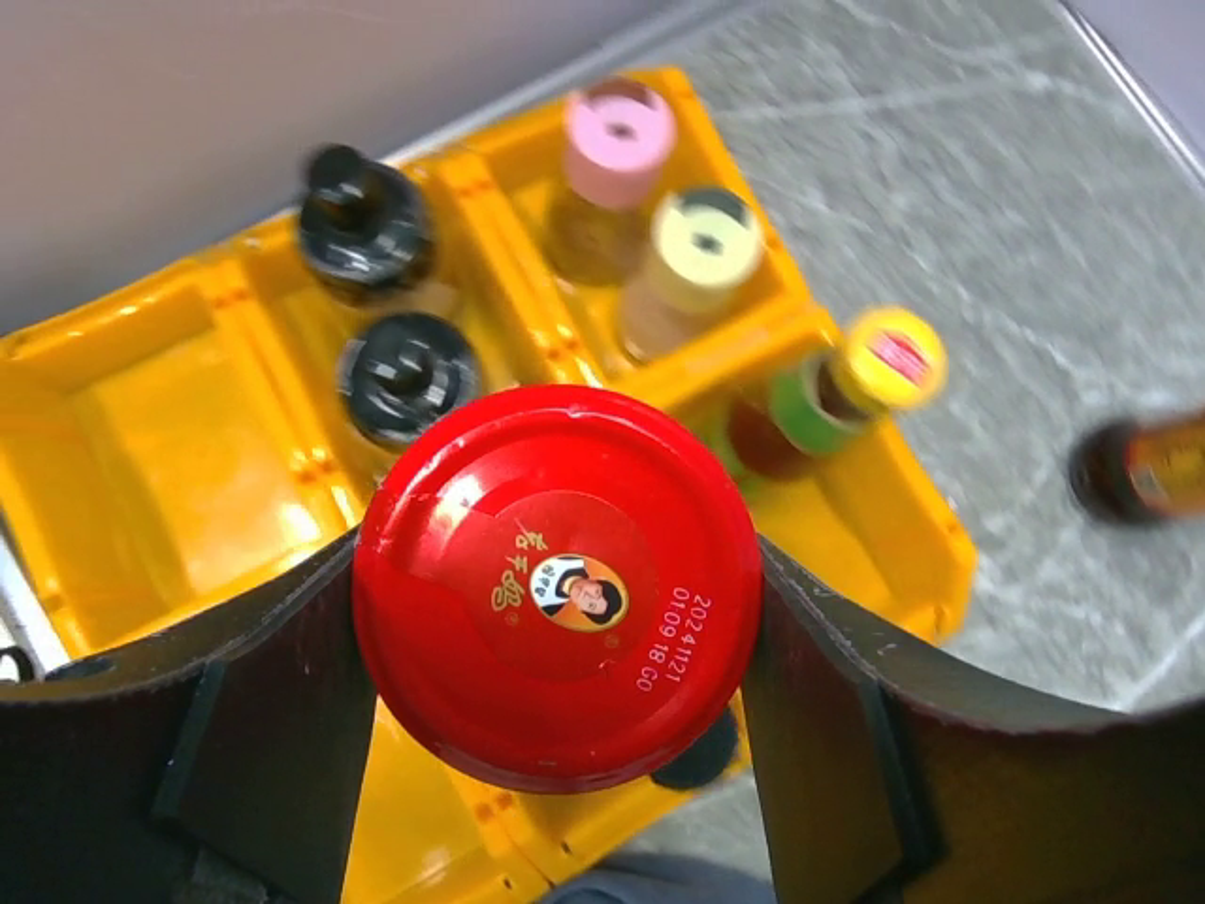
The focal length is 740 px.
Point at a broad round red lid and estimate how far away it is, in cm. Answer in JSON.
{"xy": [558, 556], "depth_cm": 11.3}
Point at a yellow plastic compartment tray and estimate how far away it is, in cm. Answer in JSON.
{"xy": [181, 452], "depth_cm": 38.4}
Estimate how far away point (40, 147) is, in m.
0.332
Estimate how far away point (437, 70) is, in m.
0.432
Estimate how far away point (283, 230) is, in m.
0.367
